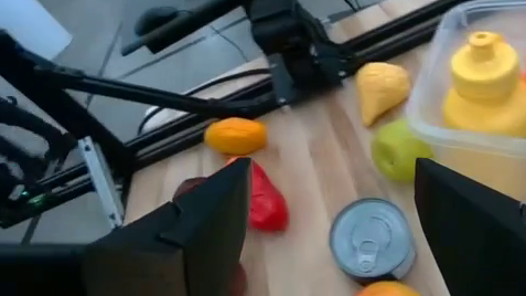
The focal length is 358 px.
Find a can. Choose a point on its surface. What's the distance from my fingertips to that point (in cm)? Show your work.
Where the fingertips would meet: pixel (333, 170), depth ≈ 10.9 cm
Can: pixel (371, 238), depth ≈ 36.8 cm
Ahead = object depth - fingertip depth = 36.8 - 10.9 = 25.9 cm
Right of the fingertips ≈ 6.4 cm
Down from the fingertips ≈ 11.4 cm
Distance = √(ahead² + right² + down²) = √(25.9² + 6.4² + 11.4²) = 29.0 cm
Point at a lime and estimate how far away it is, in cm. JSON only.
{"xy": [401, 149], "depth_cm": 39.4}
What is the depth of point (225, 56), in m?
2.494
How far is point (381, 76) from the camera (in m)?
0.489
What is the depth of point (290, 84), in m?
0.608
